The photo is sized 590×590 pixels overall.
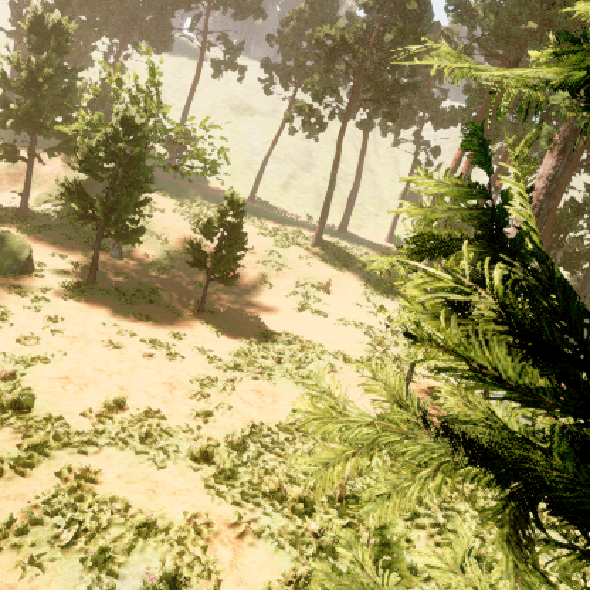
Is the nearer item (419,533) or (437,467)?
(437,467)

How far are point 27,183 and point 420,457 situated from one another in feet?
113

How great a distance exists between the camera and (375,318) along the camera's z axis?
83.8 feet

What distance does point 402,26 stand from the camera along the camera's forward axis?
28688 millimetres

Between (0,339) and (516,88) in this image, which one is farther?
(0,339)

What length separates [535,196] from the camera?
21.9 m

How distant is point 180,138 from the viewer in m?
27.0

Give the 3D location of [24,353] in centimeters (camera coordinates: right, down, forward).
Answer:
(-837, 175, 1416)

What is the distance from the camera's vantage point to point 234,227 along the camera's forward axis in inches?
880

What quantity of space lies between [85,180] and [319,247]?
18.5 m

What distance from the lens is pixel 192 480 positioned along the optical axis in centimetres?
1078

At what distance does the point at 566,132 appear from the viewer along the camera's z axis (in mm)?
21133

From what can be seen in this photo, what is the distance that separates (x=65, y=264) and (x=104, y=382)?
1254cm

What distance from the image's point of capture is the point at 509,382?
1562mm

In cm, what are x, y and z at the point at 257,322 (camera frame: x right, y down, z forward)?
(-197, 130, 2363)

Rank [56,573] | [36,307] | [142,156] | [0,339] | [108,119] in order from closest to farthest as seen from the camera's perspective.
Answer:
[56,573] < [0,339] < [36,307] < [142,156] < [108,119]

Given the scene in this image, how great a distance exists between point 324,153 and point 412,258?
74.8 m

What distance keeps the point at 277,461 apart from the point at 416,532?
144 inches

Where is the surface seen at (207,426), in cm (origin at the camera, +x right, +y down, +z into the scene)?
(-244, 356, 1308)

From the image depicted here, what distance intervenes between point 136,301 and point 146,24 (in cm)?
3757

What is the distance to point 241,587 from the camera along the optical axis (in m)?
8.56

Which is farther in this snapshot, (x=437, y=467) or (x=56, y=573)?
(x=56, y=573)

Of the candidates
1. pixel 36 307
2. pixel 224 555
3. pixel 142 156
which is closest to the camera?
pixel 224 555
